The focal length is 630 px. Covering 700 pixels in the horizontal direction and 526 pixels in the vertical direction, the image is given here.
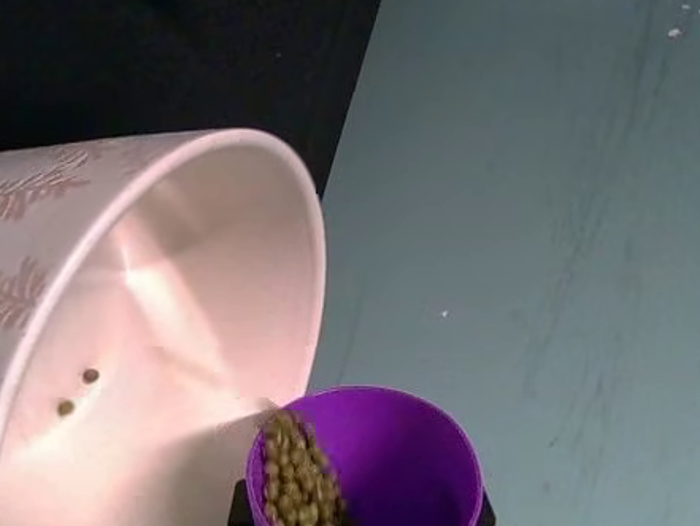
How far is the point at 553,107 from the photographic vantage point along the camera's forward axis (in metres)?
0.651

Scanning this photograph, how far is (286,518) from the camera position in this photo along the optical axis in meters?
0.147

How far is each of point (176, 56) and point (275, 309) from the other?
0.101 m

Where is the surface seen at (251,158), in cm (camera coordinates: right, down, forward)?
(-2.5, -2.6, 15.6)

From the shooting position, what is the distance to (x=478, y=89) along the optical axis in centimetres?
67.6

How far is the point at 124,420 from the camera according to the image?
210 millimetres

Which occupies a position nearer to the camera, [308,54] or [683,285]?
[308,54]

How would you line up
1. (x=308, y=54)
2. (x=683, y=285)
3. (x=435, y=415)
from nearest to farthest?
1. (x=435, y=415)
2. (x=308, y=54)
3. (x=683, y=285)

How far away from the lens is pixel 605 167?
0.629 meters

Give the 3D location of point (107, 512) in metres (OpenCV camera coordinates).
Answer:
(-0.074, 0.076, 0.185)

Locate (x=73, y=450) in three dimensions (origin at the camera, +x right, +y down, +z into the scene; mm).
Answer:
(-90, 61, 197)

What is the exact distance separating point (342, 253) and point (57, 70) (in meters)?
0.523

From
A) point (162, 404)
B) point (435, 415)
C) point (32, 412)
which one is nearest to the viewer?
point (435, 415)

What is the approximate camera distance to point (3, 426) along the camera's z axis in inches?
3.74

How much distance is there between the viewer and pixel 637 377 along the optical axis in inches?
23.42

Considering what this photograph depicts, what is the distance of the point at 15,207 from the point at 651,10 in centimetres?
67.9

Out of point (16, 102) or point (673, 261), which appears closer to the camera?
point (16, 102)

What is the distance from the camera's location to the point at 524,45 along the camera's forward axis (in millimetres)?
669

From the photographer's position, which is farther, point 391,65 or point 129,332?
point 391,65

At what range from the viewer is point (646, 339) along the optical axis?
597mm

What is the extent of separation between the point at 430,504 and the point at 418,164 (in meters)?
0.556

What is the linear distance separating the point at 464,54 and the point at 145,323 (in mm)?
564

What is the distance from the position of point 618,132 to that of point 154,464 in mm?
574
